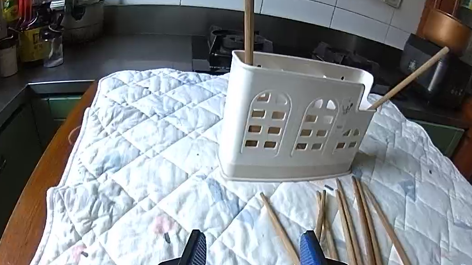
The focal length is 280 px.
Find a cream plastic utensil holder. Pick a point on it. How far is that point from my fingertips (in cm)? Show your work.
Where the fingertips would meet: at (252, 240), depth ≈ 13.1 cm
Cream plastic utensil holder: at (295, 119), depth ≈ 30.6 cm
Forward = object depth − fingertip depth = 30.6 − 13.1 = 17.5 cm
Right of the fingertips ≈ 4.8 cm
Down from the fingertips ≈ -8.8 cm
Straight-line distance = √(forward² + right² + down²) = √(17.5² + 4.8² + (-8.8)²) = 20.2 cm
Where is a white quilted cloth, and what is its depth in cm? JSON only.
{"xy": [141, 164], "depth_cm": 33.8}
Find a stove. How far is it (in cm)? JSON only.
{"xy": [236, 41], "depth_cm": 82.9}
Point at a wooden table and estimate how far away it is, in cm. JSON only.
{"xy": [22, 237], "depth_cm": 21.8}
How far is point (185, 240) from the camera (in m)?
0.262
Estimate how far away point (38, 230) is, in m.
0.231
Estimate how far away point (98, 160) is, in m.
0.328
